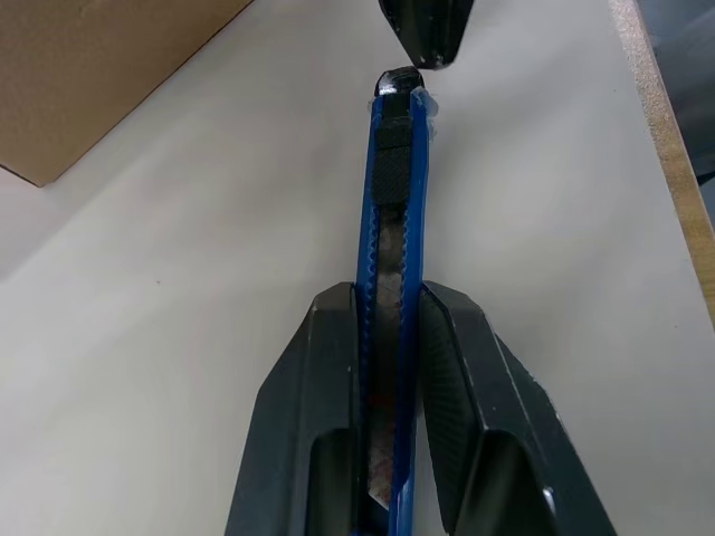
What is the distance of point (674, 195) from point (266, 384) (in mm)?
102

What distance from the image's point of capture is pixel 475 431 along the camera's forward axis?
0.197 feet

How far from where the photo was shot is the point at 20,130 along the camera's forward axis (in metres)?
0.129

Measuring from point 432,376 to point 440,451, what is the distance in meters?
0.012

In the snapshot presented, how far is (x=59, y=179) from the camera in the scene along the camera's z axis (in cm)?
14.6

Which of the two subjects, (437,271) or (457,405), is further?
(437,271)

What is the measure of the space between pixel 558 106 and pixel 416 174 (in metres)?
0.050

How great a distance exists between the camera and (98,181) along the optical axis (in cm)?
14.1

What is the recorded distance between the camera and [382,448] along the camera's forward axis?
83 mm

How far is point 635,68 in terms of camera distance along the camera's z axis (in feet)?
0.385

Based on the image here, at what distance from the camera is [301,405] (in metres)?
0.063

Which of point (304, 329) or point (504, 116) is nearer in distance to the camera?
point (304, 329)

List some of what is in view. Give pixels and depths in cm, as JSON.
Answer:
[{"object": "blue cutter", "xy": [393, 178], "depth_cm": 9.9}]

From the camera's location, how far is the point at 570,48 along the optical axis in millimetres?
123

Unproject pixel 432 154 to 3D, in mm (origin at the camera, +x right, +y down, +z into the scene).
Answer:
(21, -31, 117)

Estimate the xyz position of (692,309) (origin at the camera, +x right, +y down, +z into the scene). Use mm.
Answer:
(73, 9, 93)

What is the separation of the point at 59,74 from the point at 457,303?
5.11 inches

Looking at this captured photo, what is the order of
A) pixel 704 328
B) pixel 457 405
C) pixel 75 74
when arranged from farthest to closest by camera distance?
pixel 75 74
pixel 704 328
pixel 457 405
